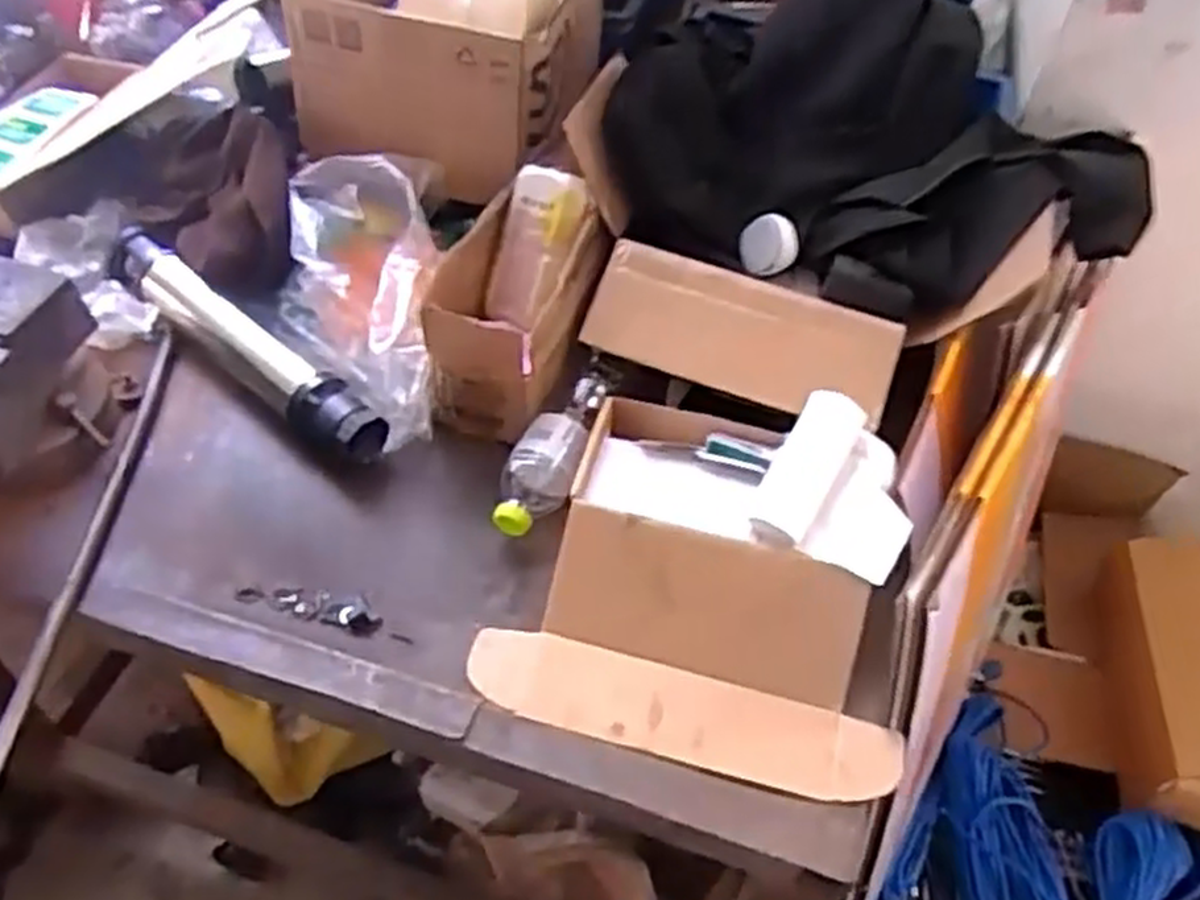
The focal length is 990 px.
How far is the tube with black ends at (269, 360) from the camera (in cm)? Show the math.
Opposite edges: (121, 232), (378, 457)
Actual size ~ 33.5 cm
Size in pixels = sqrt((378 - 121)**2 + (457 - 232)**2) = 342 px
Distance = focal length * actual size / size in pixels = 990 * 33.5 / 342 = 97.0 cm
